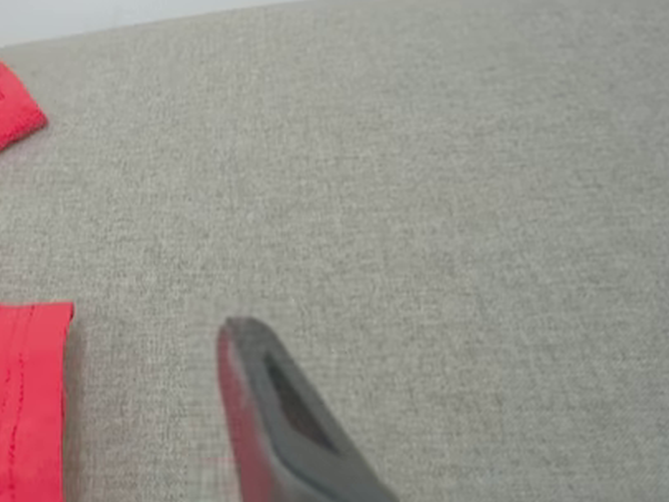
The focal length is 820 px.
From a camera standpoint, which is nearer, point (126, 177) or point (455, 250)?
point (455, 250)

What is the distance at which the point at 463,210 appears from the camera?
0.282 metres

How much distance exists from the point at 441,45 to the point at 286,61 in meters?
0.063

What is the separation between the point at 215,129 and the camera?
1.052ft

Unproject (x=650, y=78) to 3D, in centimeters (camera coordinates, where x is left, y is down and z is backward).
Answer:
(-11.0, -6.3, -34.0)

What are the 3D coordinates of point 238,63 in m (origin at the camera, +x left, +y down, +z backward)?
(0.042, -0.083, -0.365)

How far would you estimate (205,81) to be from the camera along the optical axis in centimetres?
35.3

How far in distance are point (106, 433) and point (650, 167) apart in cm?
19.3

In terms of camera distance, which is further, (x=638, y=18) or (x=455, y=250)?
(x=638, y=18)

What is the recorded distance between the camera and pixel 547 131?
1.031ft

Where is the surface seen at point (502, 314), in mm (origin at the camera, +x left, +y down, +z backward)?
(-44, 18, -251)

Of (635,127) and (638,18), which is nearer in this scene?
(635,127)

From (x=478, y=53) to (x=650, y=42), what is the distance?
0.062m

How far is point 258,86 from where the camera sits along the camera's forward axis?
0.346m

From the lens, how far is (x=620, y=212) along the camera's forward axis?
28.3cm

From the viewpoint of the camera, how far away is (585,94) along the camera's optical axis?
0.331 metres

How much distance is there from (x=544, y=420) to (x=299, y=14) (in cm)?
25.0

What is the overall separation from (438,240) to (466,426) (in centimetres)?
6.8

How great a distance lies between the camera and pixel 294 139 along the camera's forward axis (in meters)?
0.313

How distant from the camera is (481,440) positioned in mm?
222

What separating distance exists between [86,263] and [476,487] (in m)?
0.134

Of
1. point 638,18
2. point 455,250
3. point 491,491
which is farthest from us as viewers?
point 638,18

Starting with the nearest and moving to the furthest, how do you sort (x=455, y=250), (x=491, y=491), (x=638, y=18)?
(x=491, y=491) < (x=455, y=250) < (x=638, y=18)
